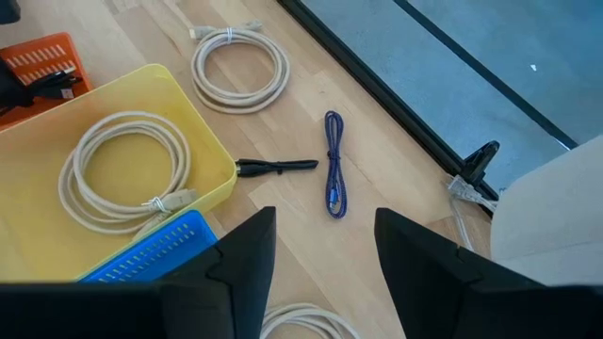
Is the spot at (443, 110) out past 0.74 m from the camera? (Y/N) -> Y
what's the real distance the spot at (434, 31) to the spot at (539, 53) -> 0.62 m
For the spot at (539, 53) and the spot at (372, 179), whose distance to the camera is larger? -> The spot at (539, 53)
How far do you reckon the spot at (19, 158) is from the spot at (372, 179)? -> 0.44 m
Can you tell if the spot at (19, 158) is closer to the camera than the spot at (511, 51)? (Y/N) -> Y
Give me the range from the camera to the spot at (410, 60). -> 1.62 m
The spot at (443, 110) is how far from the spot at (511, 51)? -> 0.66 m
